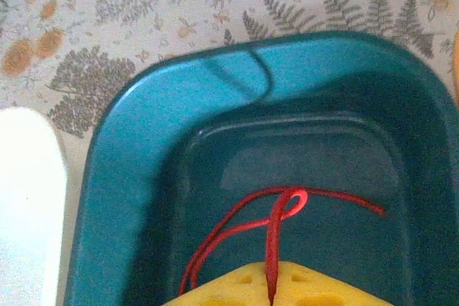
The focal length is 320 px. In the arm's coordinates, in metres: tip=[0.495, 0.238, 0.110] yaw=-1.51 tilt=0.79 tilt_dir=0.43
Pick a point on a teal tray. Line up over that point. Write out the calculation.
Teal tray: pixel (340, 111)
Where the gripper would land: (323, 265)
Offset right in the picture ≈ 0.017 m
Offset up in the picture ≈ 0.080 m
Picture right, in the arm's axes = (cos(yaw), sin(yaw)) = (cos(-1.51), sin(-1.51)) = (0.061, -0.998)
Picture up, in the arm's axes = (-sin(yaw), cos(yaw)) = (0.998, 0.061)
Move = offset right * picture right + offset up * picture up = 0.017 * (0.061, -0.998) + 0.080 * (0.998, 0.061) = (0.081, -0.012) m
New position = tip + move = (0.495, 0.238) + (0.081, -0.012) = (0.576, 0.226) m
Distance to move = sqrt(0.081^2 + (-0.012)^2) = 0.082 m
Already lined up (within 0.02 m)? 0.082 >= 0.02, so no
